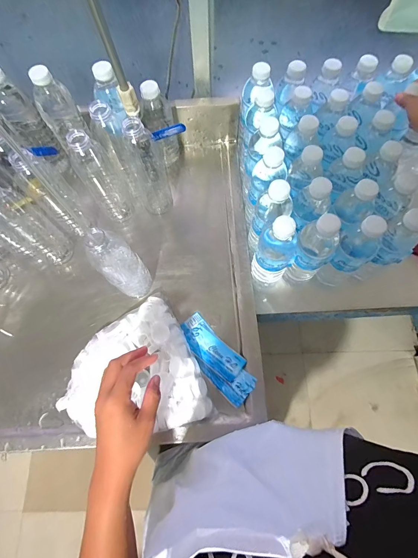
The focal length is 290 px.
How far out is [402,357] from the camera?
4.379 feet

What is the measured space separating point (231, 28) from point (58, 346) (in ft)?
2.193

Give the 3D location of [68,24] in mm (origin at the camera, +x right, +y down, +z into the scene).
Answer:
(-265, -479, 551)

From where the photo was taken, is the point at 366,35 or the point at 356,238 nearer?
the point at 356,238

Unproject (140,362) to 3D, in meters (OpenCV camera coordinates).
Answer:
(-0.084, 0.103, 0.360)

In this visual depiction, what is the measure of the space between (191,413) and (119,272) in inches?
9.95

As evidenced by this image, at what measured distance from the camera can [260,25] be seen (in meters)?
0.497

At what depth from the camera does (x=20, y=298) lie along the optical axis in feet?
1.987

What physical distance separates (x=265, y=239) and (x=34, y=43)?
569mm

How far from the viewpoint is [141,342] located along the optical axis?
0.505 metres

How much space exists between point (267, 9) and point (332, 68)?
146mm

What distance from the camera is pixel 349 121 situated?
46.7 cm

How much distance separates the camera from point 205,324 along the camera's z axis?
0.533 meters

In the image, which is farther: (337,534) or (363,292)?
(363,292)

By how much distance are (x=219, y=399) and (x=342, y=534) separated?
0.305 m

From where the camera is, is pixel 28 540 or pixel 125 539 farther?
pixel 28 540

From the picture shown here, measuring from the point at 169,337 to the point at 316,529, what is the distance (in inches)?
12.82

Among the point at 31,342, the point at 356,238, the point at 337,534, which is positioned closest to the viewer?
the point at 337,534

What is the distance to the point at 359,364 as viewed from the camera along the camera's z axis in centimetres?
133.7

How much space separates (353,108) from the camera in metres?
0.555

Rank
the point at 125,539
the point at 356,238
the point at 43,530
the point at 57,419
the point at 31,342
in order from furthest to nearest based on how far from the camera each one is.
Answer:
the point at 43,530
the point at 31,342
the point at 57,419
the point at 356,238
the point at 125,539

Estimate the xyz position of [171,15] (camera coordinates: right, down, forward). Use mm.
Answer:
(-66, -459, 511)

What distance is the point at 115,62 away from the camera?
415 millimetres
